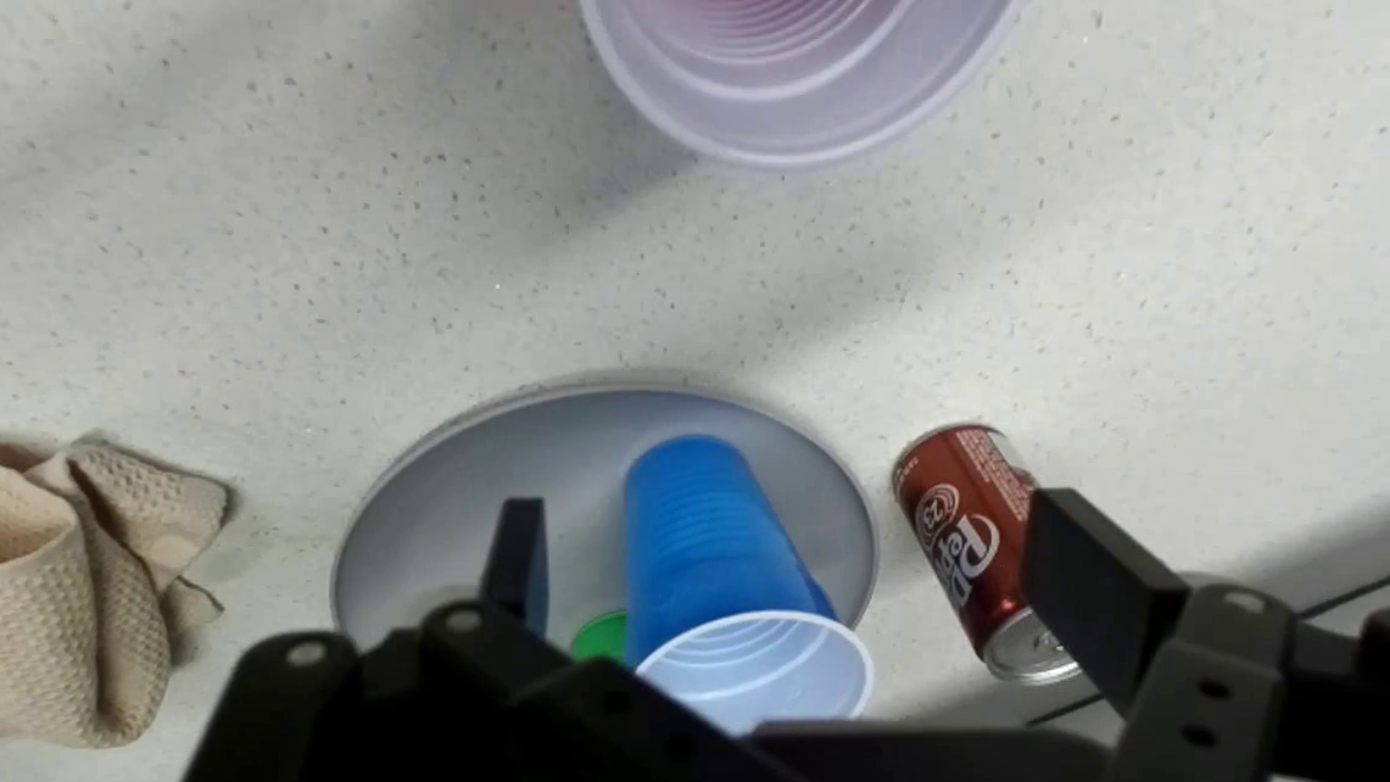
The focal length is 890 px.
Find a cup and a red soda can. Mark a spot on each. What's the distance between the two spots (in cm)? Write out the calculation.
Cup: pixel (742, 647), depth ~ 37.5 cm
Red soda can: pixel (965, 482), depth ~ 37.9 cm
Offset in the image plane ~ 11.8 cm
Depth offset = 37.9 - 37.5 = 0.4 cm
Distance = sqrt(offset in the image plane**2 + depth offset**2) = sqrt(11.8**2 + 0.4**2) = 11.8 cm
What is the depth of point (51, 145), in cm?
28.8
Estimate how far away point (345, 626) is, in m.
0.43
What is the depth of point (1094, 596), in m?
0.14
